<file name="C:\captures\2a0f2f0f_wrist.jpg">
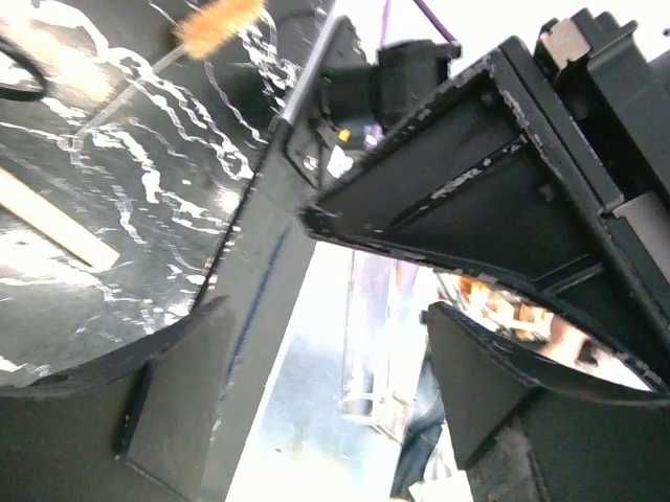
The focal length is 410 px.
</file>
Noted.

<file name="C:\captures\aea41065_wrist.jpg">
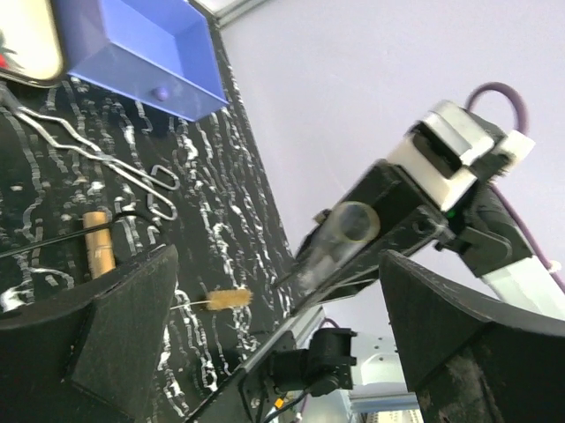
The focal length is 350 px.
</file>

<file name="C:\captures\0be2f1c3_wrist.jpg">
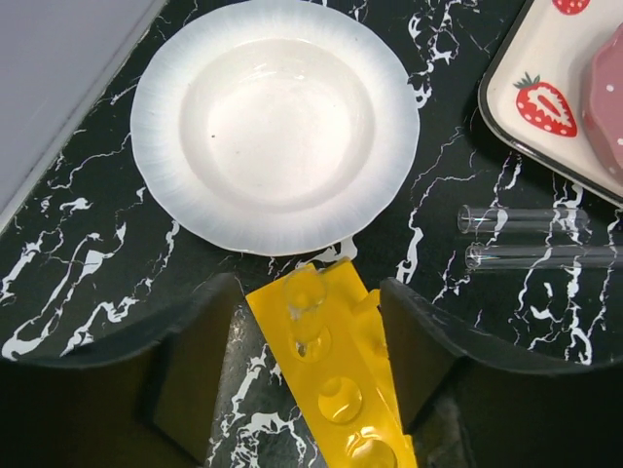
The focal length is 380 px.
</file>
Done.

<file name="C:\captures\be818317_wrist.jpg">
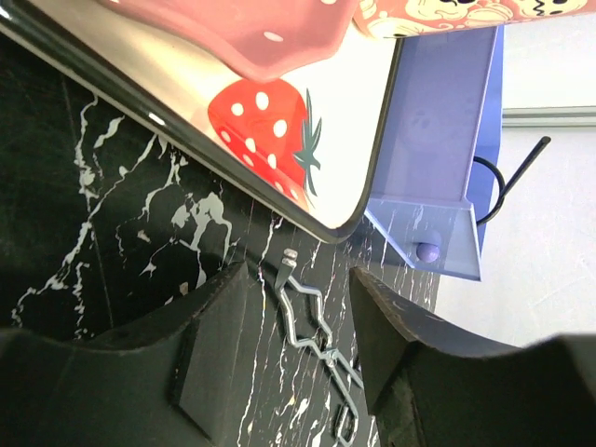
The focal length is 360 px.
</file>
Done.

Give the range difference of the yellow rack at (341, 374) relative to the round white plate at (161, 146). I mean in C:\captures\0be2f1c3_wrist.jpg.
-8.3cm
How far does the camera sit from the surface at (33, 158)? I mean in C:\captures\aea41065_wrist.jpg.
32.7cm
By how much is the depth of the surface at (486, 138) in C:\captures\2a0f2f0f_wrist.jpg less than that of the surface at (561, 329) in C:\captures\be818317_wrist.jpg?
47.6cm
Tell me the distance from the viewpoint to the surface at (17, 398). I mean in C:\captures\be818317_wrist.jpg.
3.5cm
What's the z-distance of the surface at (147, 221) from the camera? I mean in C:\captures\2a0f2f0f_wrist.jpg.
28.7cm
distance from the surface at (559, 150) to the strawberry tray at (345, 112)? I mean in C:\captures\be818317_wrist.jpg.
61.0cm
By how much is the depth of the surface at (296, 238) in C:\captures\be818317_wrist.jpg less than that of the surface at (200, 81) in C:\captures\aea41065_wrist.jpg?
38.7cm
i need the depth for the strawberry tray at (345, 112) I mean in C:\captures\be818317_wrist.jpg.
20.6cm
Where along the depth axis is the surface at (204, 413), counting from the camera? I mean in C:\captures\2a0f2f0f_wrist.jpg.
11.5cm
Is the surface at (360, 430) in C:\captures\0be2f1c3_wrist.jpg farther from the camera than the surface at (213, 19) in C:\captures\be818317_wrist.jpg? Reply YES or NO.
YES
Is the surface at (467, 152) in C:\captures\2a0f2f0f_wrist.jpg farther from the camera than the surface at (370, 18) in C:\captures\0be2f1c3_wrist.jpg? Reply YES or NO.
NO
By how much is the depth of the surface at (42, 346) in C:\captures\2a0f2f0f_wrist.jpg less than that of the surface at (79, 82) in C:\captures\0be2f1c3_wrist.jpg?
8.1cm
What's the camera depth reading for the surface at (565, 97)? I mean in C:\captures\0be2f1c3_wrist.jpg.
33.1cm
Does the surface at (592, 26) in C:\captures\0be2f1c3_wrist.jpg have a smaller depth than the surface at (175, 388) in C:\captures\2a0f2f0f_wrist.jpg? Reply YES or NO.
NO
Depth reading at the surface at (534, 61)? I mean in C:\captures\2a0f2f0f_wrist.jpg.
9.9cm
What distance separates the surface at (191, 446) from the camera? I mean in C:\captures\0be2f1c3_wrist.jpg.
9.9cm
